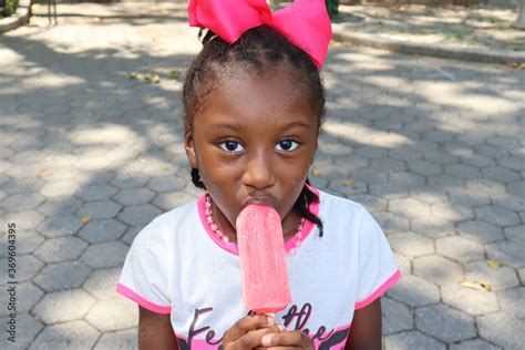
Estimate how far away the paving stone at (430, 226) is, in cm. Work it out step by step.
Edges: (410, 220), (454, 232)
Actual size ≈ 35.6 cm
Apparent size = √((454 - 410)² + (232 - 220)²) = 46 px
Focal length ≈ 580 px
Depth = focal length · actual size / apparent size = 580 · 35.6 / 46 = 448.9 cm
